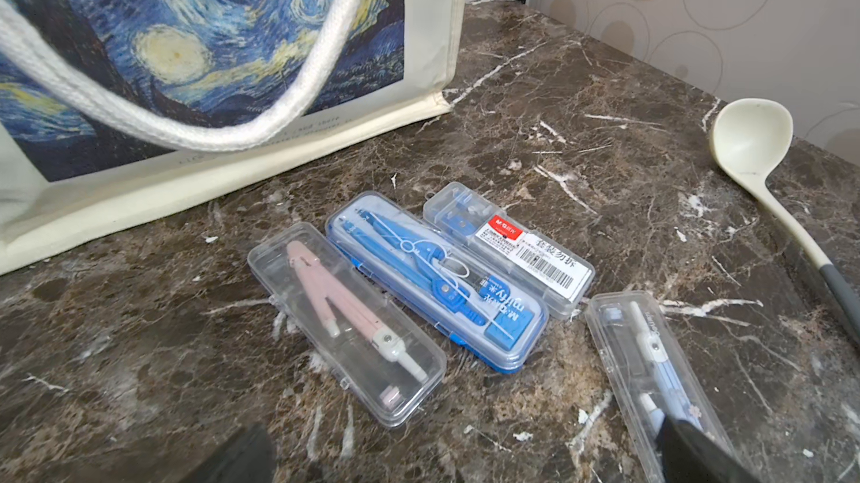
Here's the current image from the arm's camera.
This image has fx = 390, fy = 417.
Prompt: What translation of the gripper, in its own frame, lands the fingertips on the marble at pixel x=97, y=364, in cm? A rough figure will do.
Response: Using the gripper's own axes, the move from the fingertips to the marble at pixel x=97, y=364 is 20 cm to the left, 7 cm down and 9 cm forward.

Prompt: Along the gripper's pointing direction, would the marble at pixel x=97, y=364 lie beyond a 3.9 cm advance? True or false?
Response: true

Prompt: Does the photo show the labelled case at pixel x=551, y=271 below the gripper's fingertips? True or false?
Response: False.

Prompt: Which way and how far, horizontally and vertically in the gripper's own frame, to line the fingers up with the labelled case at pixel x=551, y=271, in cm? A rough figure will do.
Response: It's 6 cm to the right and 5 cm down in the gripper's frame.

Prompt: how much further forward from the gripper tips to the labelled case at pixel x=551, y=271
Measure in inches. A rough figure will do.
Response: 6 in from the fingertips.

